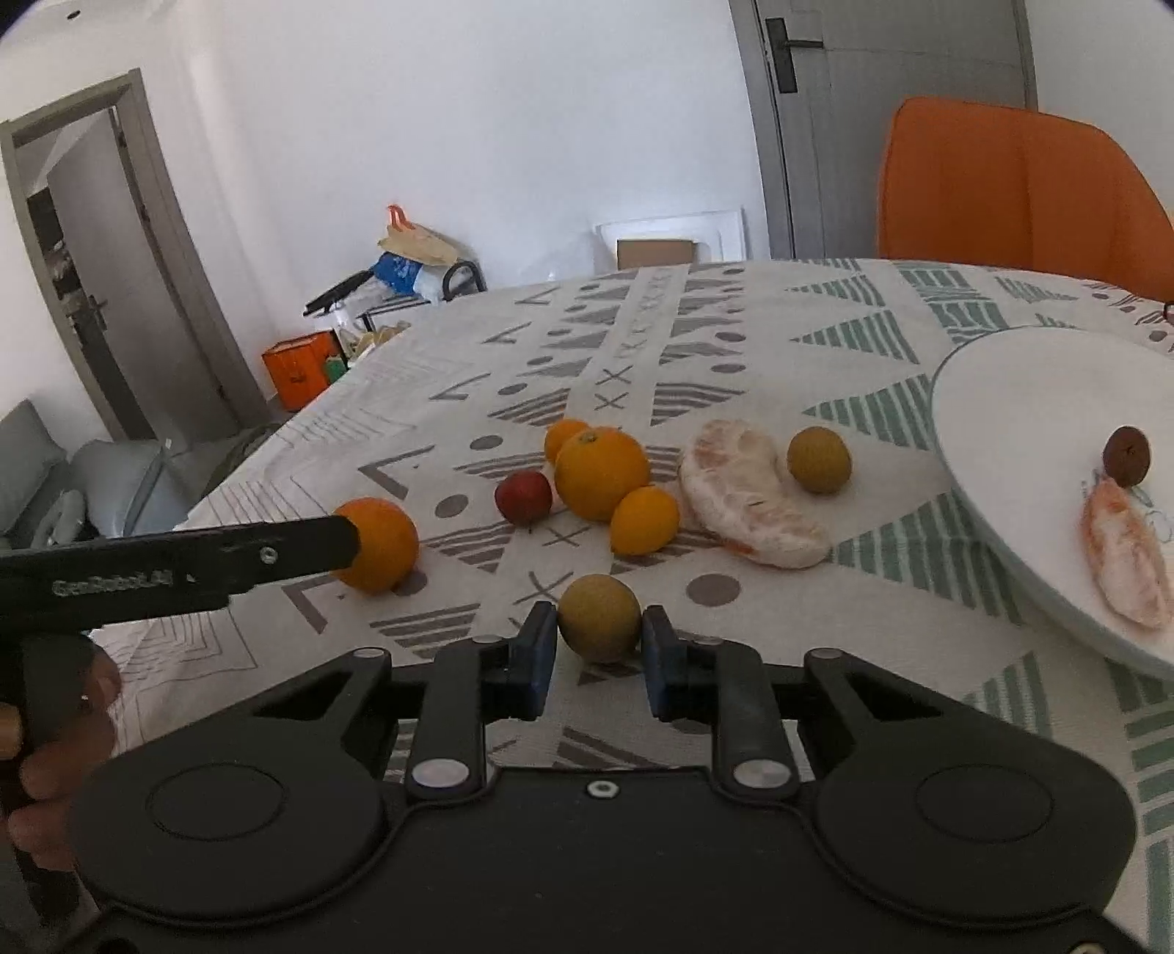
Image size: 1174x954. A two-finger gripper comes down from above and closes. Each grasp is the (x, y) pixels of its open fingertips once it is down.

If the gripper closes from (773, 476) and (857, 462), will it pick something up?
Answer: Yes

